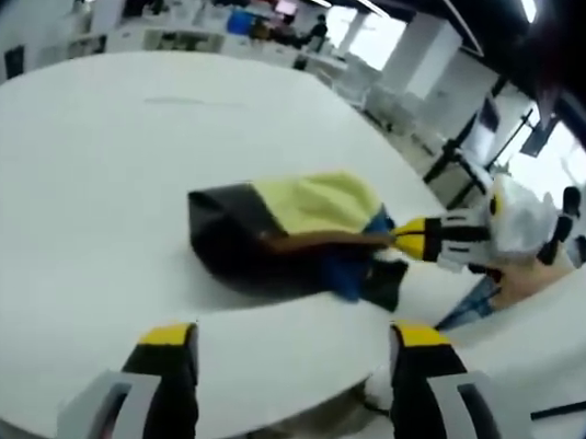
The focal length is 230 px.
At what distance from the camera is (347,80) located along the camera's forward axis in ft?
6.500

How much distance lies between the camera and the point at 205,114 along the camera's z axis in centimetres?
41.6

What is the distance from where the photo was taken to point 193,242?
0.172 meters

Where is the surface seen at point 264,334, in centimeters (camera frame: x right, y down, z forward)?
(-2.7, 10.7, 19.7)

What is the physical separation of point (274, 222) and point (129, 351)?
0.617 feet

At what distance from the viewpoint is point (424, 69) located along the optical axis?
2912mm

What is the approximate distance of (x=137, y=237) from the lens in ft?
0.676

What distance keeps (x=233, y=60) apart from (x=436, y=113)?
4595 mm

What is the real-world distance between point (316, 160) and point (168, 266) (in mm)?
333

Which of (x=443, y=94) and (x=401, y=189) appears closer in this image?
(x=401, y=189)

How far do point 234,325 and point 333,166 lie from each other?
13.95 inches

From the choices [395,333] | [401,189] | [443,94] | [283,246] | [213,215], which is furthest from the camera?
[443,94]

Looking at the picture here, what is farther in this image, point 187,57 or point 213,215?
point 187,57

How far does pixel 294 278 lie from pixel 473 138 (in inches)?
31.70

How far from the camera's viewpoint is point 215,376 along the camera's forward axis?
154 millimetres

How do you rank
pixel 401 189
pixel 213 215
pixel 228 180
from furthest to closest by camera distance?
pixel 401 189 > pixel 228 180 > pixel 213 215

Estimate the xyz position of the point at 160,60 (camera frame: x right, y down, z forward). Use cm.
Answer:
(-48.0, -58.5, 59.6)

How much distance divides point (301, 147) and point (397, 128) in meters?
3.293

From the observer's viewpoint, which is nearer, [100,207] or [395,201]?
[100,207]

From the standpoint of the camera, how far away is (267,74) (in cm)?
78.1

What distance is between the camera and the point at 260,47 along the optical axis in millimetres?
1818

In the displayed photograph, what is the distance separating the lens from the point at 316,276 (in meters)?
0.254

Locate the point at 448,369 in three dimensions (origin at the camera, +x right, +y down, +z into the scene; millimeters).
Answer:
(59, 56, 59)
